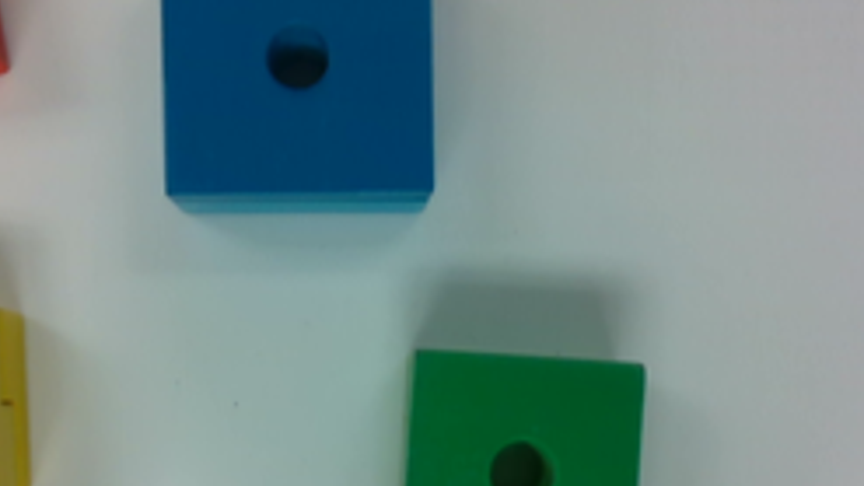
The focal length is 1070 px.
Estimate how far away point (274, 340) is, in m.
0.302
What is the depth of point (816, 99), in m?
0.304
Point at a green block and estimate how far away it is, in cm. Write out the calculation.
Position in the image: (526, 445)
Endpoints: (407, 466), (634, 480)
Span in the image = √((634 − 407)² + (480 − 466)²) = 227 px
Actual span ≈ 5.8 cm
Depth = focal length × actual span ÷ span in the image = 1070 × 5.8 ÷ 227 = 27.3 cm
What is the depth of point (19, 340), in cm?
29.5
